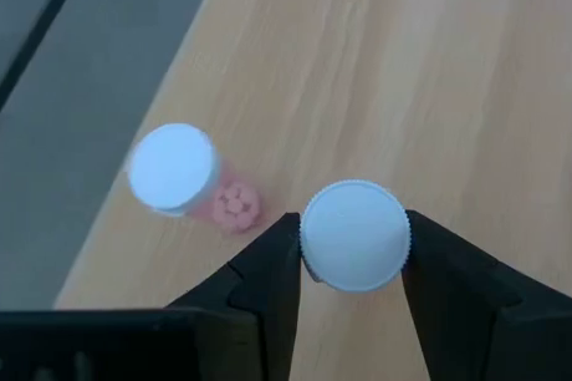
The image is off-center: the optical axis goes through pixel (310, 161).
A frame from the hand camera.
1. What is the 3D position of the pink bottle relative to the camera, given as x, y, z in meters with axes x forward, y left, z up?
[0.115, 0.035, -0.006]
